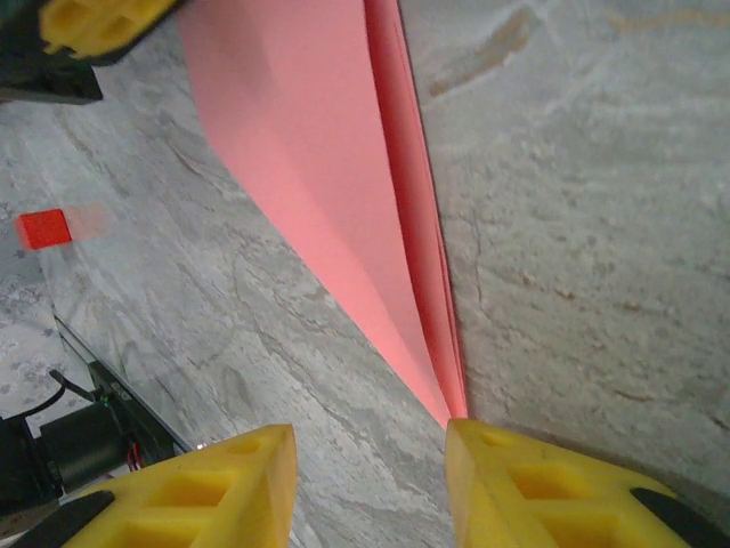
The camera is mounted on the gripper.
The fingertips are 27 mm off the table.
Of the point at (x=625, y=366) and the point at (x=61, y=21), the point at (x=61, y=21) is higher.
